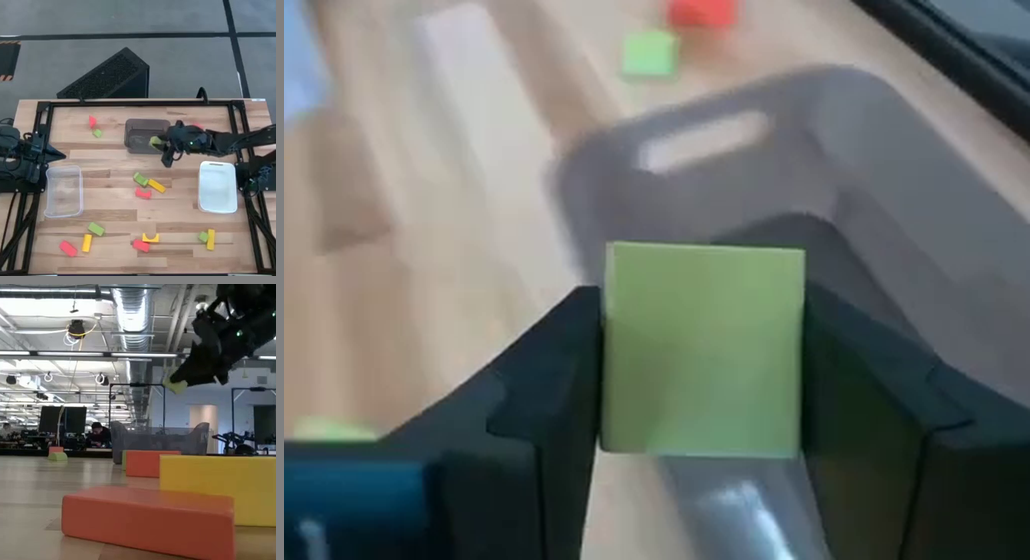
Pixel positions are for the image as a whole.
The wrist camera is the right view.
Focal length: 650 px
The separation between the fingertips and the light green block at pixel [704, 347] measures 1.6 cm.
